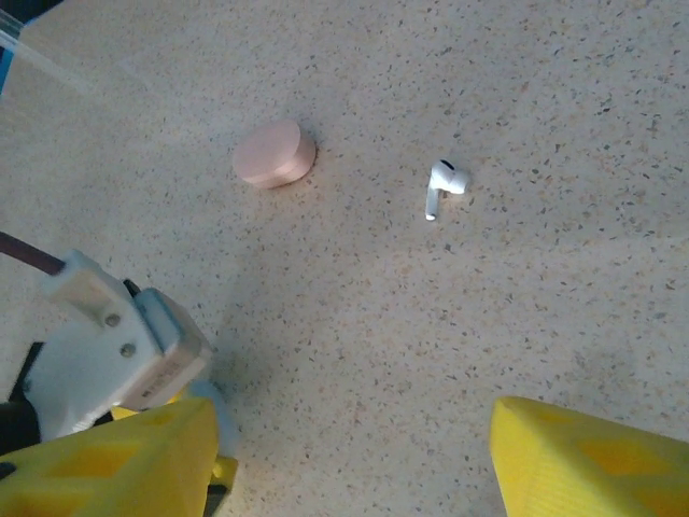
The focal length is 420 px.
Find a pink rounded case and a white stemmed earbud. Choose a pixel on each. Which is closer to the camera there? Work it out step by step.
Pink rounded case: pixel (275, 154), depth: about 27.8 cm
White stemmed earbud: pixel (444, 183), depth: about 22.9 cm
Depths: 22.9 < 27.8
Answer: white stemmed earbud
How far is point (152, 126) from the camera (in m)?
0.408
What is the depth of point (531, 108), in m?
0.226
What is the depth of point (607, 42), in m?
0.214
